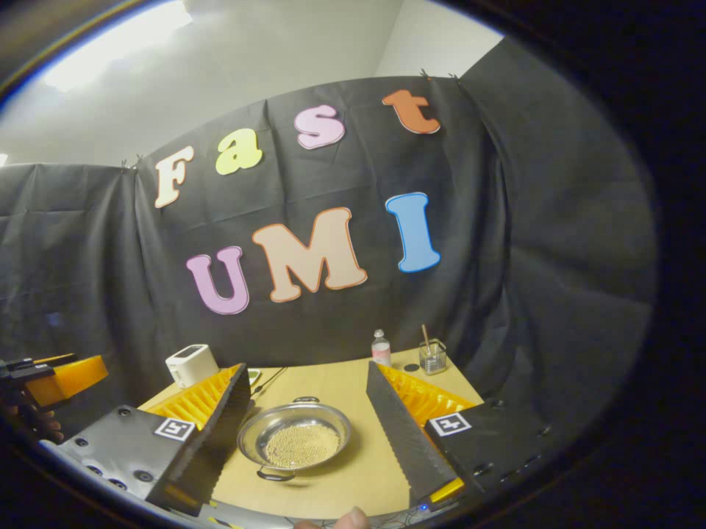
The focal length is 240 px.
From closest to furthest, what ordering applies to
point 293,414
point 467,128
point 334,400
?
point 293,414
point 334,400
point 467,128

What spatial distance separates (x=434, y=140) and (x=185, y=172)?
1099 millimetres

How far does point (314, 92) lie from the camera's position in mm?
776

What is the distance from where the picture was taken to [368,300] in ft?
2.762

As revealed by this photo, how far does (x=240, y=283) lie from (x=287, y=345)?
337 millimetres

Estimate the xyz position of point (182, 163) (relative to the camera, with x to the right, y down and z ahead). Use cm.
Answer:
(-78.2, -57.0, 80.7)

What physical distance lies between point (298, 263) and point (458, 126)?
0.942 meters

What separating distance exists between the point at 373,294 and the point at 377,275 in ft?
0.249

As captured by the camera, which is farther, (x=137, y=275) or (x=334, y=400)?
(x=137, y=275)

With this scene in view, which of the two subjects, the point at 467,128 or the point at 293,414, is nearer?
the point at 293,414

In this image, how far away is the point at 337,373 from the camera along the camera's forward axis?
2.589 feet

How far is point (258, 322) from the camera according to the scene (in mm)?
850

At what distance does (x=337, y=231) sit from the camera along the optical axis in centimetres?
81.6

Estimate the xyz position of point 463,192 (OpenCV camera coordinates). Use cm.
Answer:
(43.5, -30.4, 79.6)

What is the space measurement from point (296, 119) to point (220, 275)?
2.662ft

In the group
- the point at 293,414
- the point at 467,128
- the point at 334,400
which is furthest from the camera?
the point at 467,128

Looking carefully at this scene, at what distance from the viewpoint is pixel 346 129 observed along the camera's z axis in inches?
31.01

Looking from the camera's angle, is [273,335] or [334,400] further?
[273,335]

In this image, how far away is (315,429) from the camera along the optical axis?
460mm

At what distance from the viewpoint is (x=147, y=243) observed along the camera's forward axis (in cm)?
82.9

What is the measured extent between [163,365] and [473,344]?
1.396m

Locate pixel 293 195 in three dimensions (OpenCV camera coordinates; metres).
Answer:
(-0.210, -0.287, 0.809)

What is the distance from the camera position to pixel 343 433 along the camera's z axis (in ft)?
1.325
